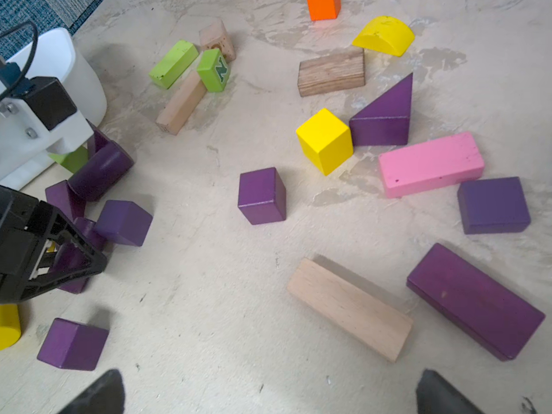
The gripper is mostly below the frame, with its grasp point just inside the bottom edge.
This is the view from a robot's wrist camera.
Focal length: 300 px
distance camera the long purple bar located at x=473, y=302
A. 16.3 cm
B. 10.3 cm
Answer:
A.
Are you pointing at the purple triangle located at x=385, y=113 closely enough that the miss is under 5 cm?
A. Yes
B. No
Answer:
B.
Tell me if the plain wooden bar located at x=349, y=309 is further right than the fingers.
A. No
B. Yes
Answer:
B.
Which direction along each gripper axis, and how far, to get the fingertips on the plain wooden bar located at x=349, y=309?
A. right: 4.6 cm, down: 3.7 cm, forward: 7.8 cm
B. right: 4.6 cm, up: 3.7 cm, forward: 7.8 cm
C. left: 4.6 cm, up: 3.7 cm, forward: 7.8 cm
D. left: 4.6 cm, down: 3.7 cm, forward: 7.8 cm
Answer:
A.
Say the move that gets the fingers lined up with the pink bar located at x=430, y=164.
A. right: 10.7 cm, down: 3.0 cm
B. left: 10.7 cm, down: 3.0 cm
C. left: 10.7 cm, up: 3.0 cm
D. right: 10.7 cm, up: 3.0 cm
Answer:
D.
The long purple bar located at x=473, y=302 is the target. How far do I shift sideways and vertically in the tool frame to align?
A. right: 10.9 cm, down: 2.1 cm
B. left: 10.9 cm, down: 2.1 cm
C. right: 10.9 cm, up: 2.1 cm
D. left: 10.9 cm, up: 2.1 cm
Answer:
A.
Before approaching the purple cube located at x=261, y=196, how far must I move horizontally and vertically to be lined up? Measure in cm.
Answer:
left: 0.9 cm, up: 0.6 cm
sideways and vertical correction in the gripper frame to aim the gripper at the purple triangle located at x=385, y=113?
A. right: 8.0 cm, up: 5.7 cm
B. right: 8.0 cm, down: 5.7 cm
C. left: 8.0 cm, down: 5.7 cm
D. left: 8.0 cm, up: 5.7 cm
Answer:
A.
